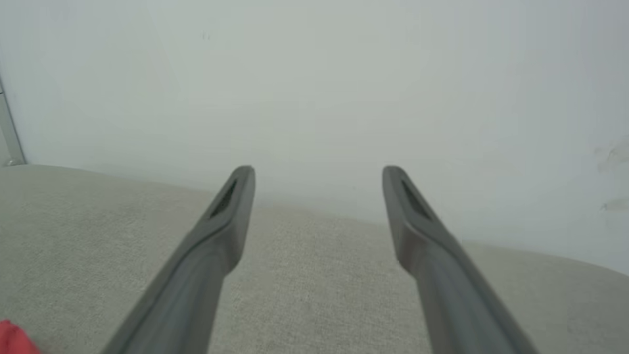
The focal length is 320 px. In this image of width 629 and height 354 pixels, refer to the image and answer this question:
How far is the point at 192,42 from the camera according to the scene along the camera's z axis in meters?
0.630

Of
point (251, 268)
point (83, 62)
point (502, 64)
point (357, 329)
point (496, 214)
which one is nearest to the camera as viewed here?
point (357, 329)

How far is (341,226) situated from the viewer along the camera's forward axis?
464 mm

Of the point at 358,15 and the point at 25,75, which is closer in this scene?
the point at 358,15

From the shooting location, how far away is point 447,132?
560mm

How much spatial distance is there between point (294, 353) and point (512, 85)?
19.64 inches

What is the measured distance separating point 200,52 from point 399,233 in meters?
0.658

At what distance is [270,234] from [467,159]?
1.229 feet

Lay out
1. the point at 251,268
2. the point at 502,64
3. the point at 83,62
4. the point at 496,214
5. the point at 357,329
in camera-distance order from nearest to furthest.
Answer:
the point at 357,329, the point at 251,268, the point at 502,64, the point at 496,214, the point at 83,62

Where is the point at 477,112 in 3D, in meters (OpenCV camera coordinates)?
(0.274, -0.108, 0.534)

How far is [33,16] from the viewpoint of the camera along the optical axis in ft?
2.362

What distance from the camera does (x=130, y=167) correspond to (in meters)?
0.811

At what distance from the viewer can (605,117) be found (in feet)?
1.581

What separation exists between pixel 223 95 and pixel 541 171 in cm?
60.4

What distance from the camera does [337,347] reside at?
0.912 ft

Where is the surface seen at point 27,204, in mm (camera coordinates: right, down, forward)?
(-421, 41, 459)

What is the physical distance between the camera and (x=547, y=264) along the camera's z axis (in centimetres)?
41.7

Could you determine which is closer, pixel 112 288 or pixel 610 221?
pixel 112 288

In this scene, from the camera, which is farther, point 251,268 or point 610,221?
point 610,221

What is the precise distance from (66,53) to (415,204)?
943 mm

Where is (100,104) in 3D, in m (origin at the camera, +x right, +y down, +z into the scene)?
(-0.521, -0.175, 0.764)

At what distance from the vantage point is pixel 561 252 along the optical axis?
1.926ft

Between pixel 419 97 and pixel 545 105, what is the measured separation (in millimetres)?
194
